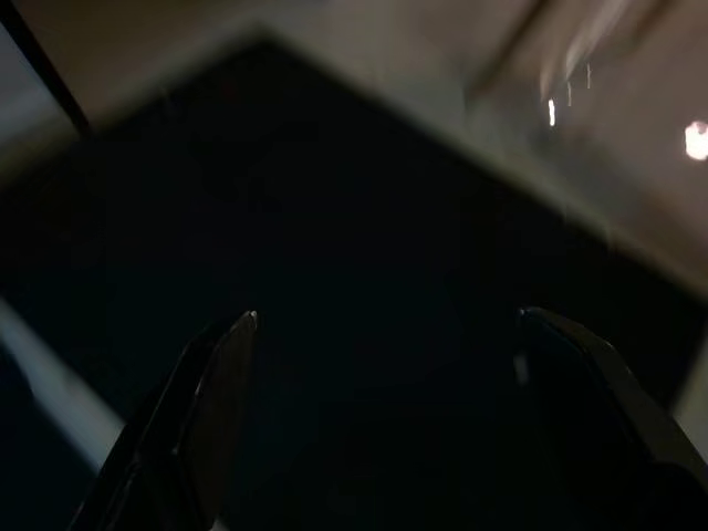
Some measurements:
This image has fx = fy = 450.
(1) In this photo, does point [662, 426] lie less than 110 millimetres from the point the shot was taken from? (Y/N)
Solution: Y
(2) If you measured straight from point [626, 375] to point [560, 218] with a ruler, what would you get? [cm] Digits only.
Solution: 94.6
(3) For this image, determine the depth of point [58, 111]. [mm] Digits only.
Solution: 913
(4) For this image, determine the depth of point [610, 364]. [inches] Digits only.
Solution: 3.1
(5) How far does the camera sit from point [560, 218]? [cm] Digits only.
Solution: 93.6
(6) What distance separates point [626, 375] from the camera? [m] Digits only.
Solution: 0.078
